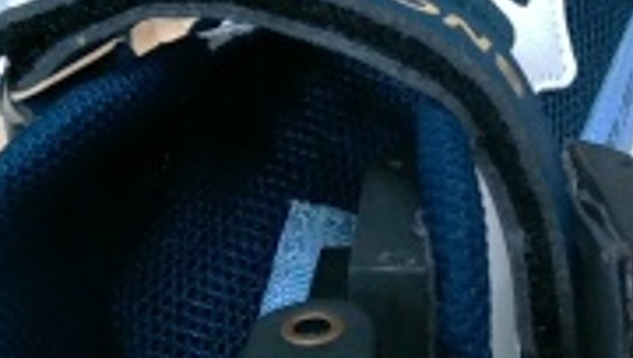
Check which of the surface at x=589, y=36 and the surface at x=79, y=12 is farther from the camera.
Of the two, the surface at x=589, y=36 and the surface at x=79, y=12, the farther is the surface at x=589, y=36.
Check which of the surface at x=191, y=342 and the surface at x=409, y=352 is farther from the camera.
Of the two, the surface at x=191, y=342 and the surface at x=409, y=352, the farther is the surface at x=191, y=342.
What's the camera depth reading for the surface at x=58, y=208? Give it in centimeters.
The camera sees the surface at x=58, y=208 at a depth of 9.1 centimetres.
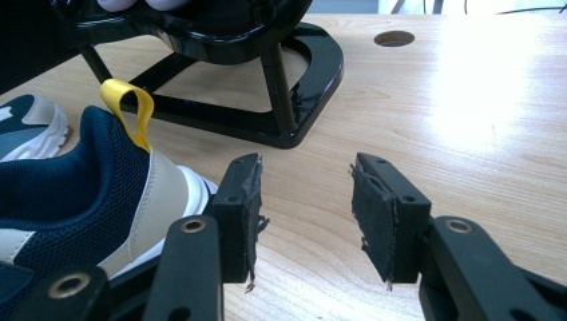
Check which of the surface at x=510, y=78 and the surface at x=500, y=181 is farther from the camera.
Of the two, the surface at x=510, y=78 and the surface at x=500, y=181, the farther is the surface at x=510, y=78.
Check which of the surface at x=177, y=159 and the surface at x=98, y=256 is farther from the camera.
Of the two, the surface at x=177, y=159 and the surface at x=98, y=256, the farther is the surface at x=177, y=159.
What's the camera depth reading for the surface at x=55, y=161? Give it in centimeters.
The camera sees the surface at x=55, y=161 at a depth of 16.4 centimetres.
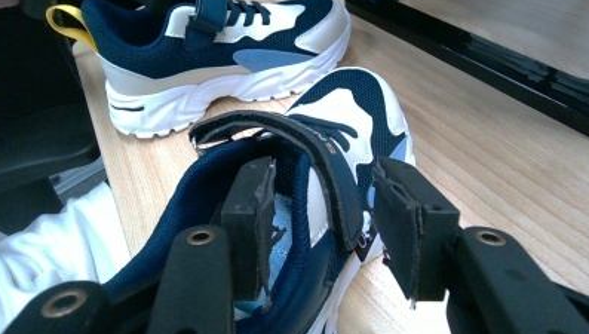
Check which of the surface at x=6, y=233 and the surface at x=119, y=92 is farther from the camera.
Of the two, the surface at x=6, y=233 and the surface at x=119, y=92, the farther is the surface at x=6, y=233.
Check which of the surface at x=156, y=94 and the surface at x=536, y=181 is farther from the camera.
Of the two, the surface at x=156, y=94 and the surface at x=536, y=181, the farther is the surface at x=156, y=94.
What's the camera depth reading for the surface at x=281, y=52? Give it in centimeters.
The camera sees the surface at x=281, y=52 at a depth of 25.5 centimetres.
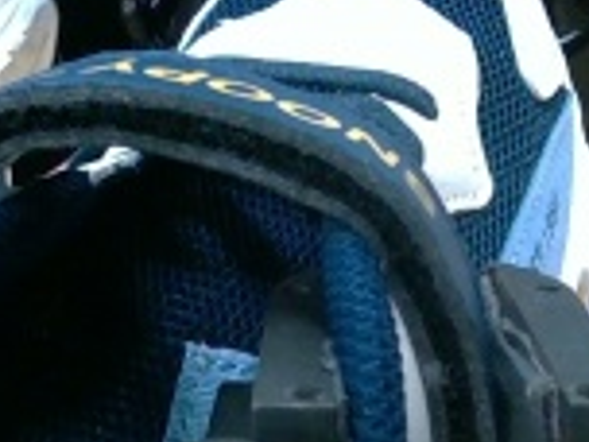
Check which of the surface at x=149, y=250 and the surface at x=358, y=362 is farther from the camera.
Of the two, the surface at x=149, y=250 and the surface at x=358, y=362, the farther is the surface at x=149, y=250.
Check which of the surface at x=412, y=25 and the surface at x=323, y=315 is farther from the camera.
Of the two, the surface at x=412, y=25 and the surface at x=323, y=315, the farther is the surface at x=412, y=25.
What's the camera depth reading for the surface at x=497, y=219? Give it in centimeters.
The camera sees the surface at x=497, y=219 at a depth of 12.1 centimetres.
